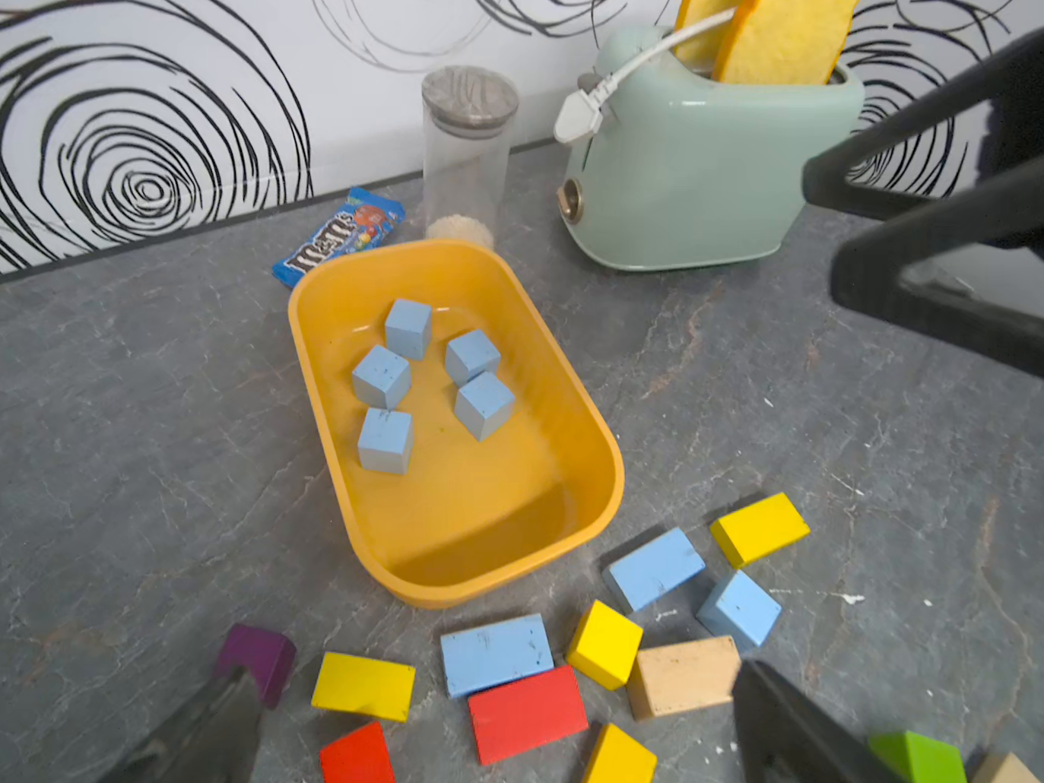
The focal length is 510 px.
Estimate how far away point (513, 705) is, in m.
0.273
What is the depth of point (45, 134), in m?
0.402
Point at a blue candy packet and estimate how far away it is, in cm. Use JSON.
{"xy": [369, 216], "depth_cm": 48.5}
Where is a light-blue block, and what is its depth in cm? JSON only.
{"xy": [495, 653], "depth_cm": 28.6}
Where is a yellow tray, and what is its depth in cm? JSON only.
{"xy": [490, 507], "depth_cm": 34.7}
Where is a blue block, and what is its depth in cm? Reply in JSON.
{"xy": [738, 612], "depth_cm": 30.1}
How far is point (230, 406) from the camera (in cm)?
36.9
